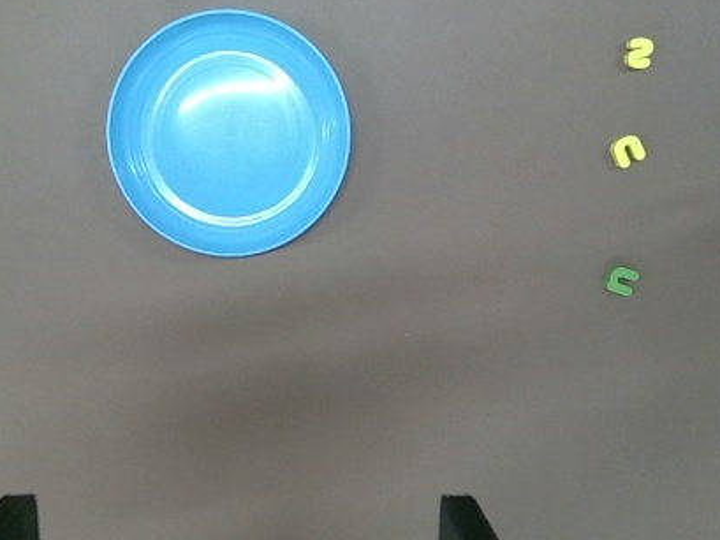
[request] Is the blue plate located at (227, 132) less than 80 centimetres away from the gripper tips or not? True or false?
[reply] True
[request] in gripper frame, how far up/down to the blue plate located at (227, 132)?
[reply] 12.6 centimetres up
